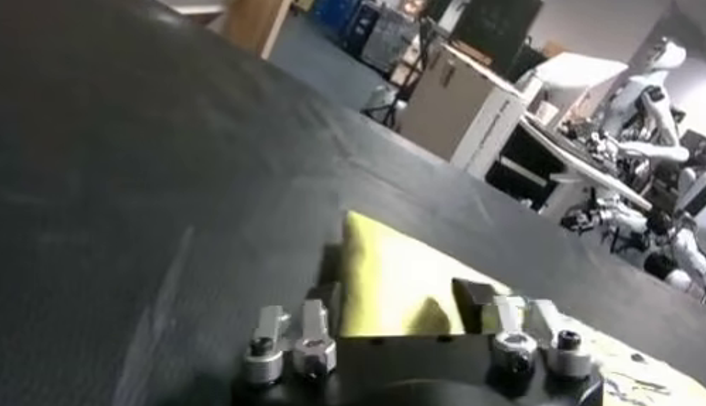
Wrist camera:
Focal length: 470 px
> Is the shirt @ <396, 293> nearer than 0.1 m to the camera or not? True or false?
false
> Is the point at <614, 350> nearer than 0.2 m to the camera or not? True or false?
false
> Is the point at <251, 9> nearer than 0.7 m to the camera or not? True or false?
false
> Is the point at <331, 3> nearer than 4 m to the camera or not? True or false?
false
